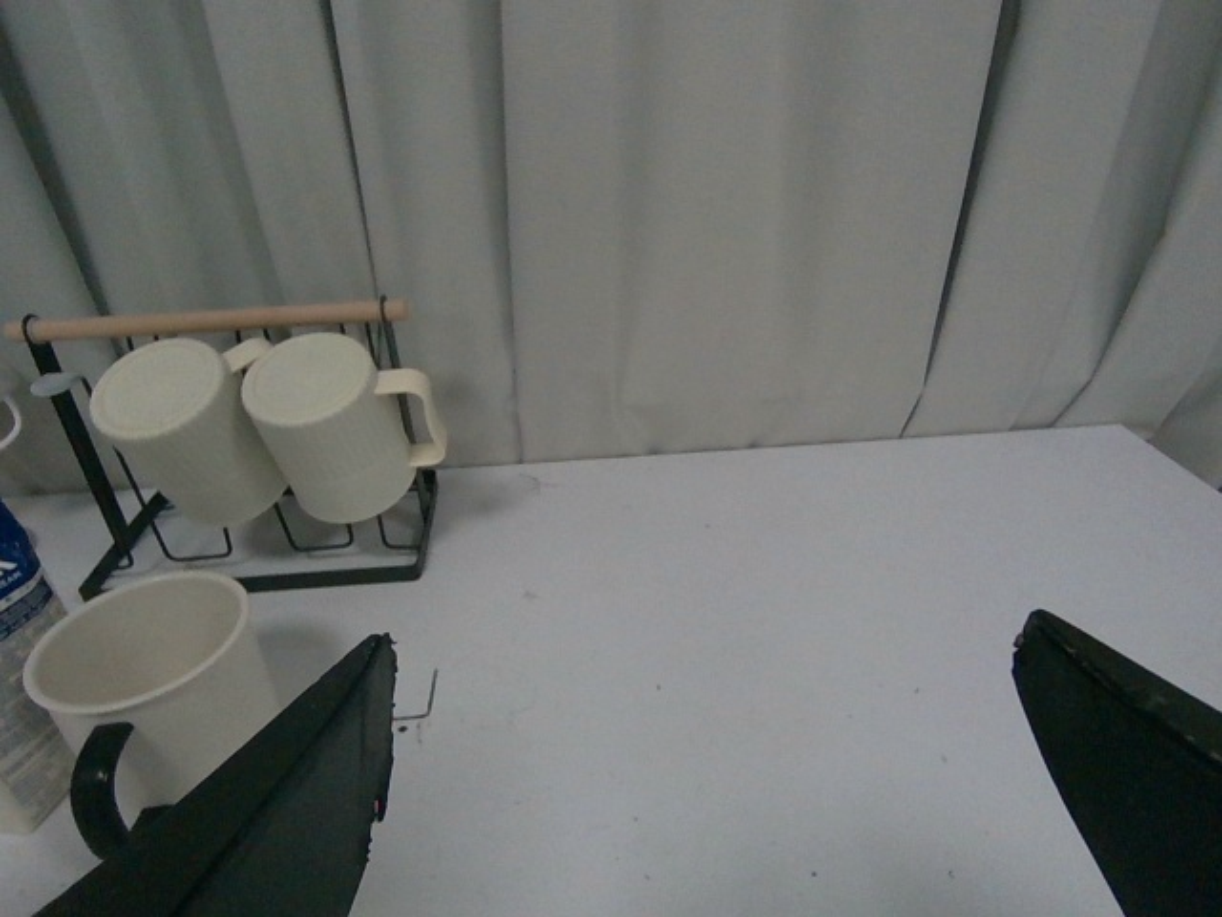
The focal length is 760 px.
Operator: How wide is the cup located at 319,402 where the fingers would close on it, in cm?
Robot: 10.0 centimeters
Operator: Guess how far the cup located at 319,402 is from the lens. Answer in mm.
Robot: 426 millimeters
